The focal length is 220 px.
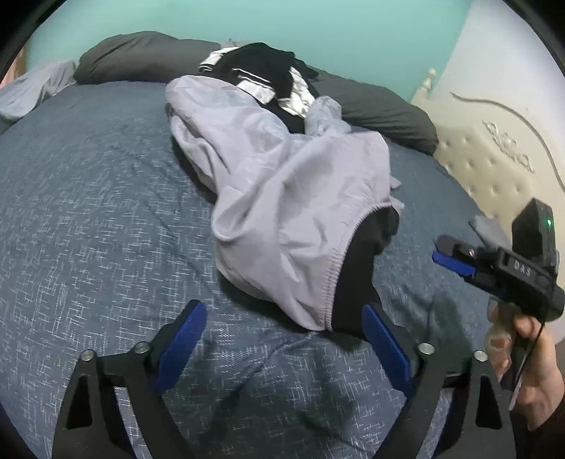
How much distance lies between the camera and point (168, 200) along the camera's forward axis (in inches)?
9.34

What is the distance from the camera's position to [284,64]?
0.552 meters

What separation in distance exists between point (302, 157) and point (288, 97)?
488 millimetres

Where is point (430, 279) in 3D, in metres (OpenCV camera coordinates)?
(0.256, 0.064, 0.316)

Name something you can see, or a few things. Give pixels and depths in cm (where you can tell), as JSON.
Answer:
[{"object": "grey jacket", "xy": [283, 198], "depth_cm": 17.0}, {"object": "headboard", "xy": [494, 166]}, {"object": "blue bedspread", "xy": [88, 219]}]

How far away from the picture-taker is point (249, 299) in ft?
0.675

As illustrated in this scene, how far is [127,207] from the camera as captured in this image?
0.205m

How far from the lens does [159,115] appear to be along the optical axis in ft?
1.244

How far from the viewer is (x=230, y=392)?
140 millimetres

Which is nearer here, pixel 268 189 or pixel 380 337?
pixel 380 337

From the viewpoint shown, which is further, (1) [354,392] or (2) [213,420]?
(1) [354,392]

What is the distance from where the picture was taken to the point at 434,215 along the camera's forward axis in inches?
19.76

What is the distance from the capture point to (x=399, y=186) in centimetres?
52.8

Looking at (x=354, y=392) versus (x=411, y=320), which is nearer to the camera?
(x=354, y=392)

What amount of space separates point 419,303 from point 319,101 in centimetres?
60.5

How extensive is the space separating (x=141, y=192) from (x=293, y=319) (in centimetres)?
23.0

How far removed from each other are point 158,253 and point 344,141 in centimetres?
24.9

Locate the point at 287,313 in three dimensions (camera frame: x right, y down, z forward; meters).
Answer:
(0.004, 0.060, 0.180)
